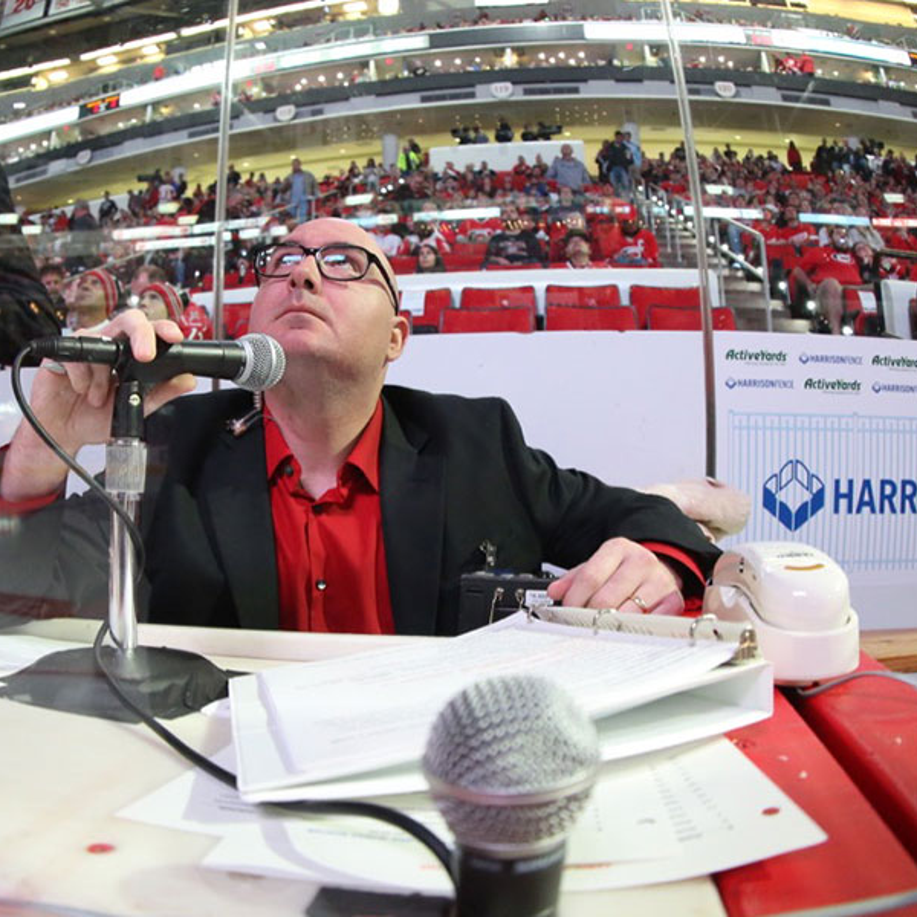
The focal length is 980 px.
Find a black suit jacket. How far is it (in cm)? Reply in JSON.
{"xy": [233, 518], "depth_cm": 111.9}
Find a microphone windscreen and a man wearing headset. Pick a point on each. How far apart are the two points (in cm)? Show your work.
Microphone windscreen: pixel (511, 763), depth ≈ 33.8 cm
Man wearing headset: pixel (320, 483), depth ≈ 122.3 cm
Offset across the image ≈ 12.3 cm
Depth offset = 122.3 − 33.8 = 88.5 cm
Straight-line distance = √(offset across the image² + depth offset²) = √(12.3² + 88.5²) = 89.4 cm
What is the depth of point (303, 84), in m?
1.417
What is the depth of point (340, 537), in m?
1.179
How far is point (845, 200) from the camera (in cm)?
133.7
